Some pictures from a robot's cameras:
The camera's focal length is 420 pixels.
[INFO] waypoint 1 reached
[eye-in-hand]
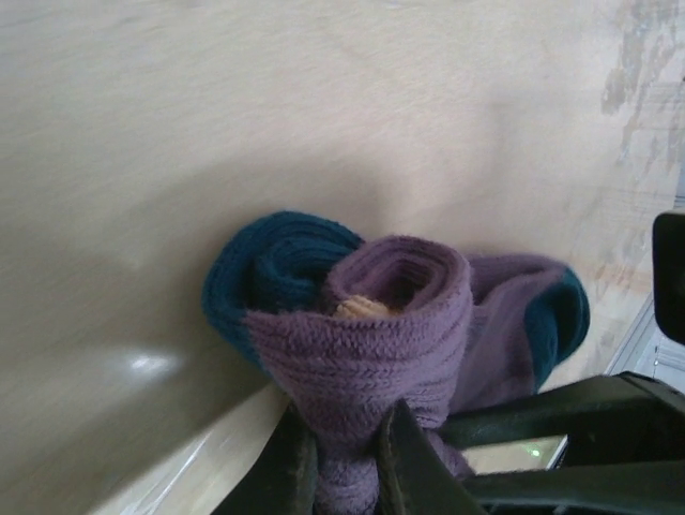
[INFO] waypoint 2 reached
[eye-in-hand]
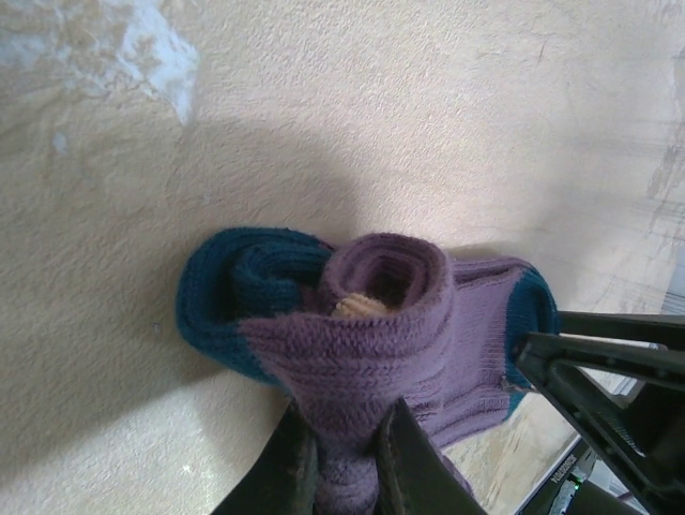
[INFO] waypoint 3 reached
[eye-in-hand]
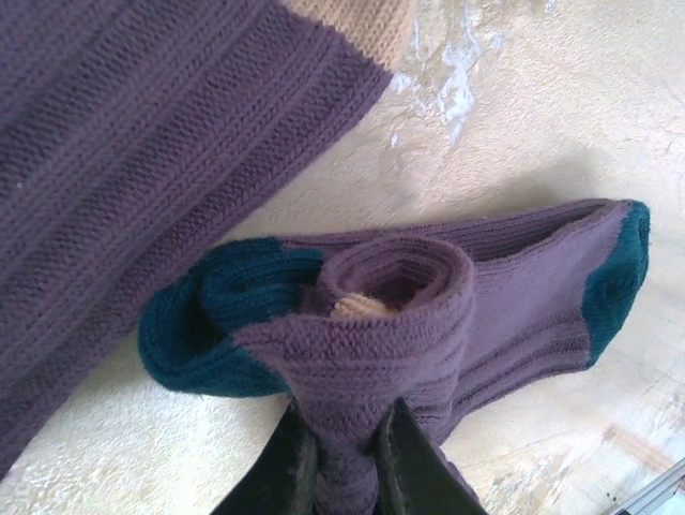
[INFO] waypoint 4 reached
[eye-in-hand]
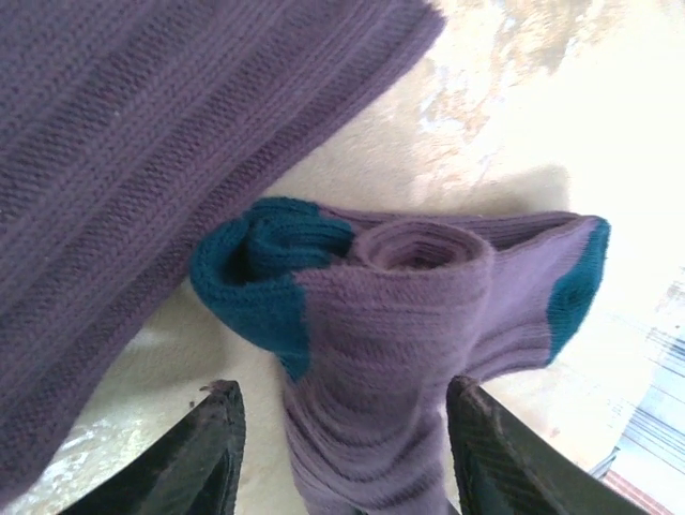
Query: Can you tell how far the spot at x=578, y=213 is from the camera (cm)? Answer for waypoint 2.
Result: By my estimate, the spot at x=578, y=213 is 22.9cm from the camera.
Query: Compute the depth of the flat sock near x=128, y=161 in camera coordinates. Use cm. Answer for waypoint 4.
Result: The distance from the camera to the flat sock near x=128, y=161 is 7.1cm.
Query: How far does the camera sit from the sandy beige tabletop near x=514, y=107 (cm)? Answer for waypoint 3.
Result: From where the picture was taken, the sandy beige tabletop near x=514, y=107 is about 12.4cm away.
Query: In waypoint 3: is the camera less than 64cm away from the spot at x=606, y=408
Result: Yes.
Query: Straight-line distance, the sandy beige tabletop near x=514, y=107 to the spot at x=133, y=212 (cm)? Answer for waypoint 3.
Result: The distance separating the sandy beige tabletop near x=514, y=107 and the spot at x=133, y=212 is roughly 10.9cm.
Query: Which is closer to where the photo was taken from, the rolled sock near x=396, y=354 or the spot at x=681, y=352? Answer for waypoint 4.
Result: Of the rolled sock near x=396, y=354 and the spot at x=681, y=352, nearest the camera position is the rolled sock near x=396, y=354.
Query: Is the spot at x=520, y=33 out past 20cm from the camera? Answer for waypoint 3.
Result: No.
